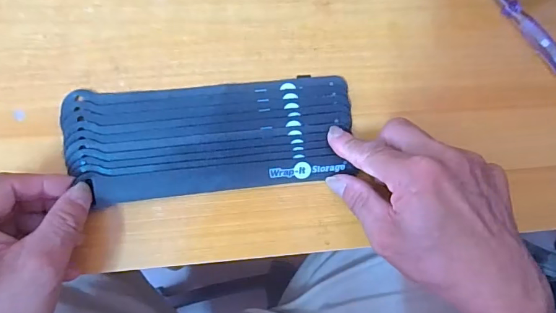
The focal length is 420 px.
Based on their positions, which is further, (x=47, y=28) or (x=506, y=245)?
(x=47, y=28)

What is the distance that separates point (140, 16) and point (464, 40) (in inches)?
9.60

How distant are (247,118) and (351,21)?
109 millimetres

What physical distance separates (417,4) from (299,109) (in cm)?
12.5

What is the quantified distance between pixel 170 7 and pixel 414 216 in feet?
0.723

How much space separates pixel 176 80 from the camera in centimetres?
30.4

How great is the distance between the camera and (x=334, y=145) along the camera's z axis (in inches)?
11.86

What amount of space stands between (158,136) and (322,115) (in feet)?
0.390

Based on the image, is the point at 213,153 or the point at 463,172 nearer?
the point at 463,172

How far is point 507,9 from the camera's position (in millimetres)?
333

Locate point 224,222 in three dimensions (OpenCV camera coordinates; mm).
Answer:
(-39, 48, 305)

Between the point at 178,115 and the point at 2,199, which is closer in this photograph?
the point at 2,199

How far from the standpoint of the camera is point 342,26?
322mm

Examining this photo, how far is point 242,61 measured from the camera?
311 millimetres

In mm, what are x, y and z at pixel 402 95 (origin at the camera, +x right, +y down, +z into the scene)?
(95, -47, 324)

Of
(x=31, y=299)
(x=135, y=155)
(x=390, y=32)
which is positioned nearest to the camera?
(x=31, y=299)

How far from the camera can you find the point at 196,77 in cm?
30.6

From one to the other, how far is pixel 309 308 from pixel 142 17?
0.305 meters

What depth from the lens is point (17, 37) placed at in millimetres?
293

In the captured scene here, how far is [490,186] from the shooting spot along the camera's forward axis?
263 mm

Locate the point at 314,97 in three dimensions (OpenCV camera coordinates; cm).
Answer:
(2.7, -4.3, 31.3)

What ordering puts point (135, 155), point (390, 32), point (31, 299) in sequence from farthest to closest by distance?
1. point (390, 32)
2. point (135, 155)
3. point (31, 299)

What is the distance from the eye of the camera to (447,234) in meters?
0.238
